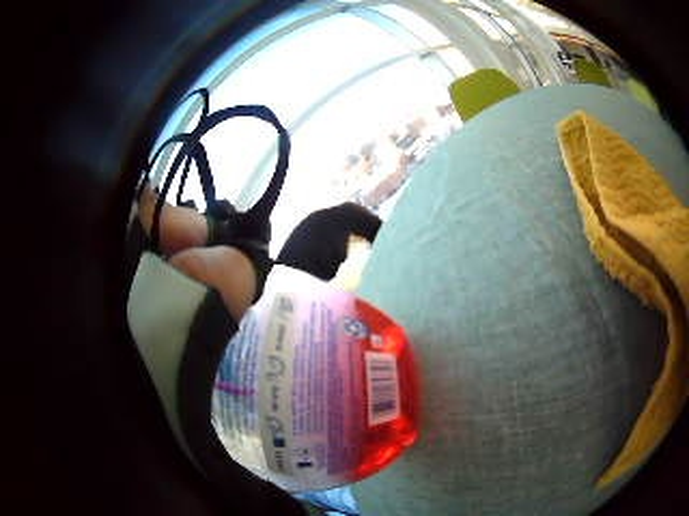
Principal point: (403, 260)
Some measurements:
camera range to the point at x=502, y=398	69 mm.
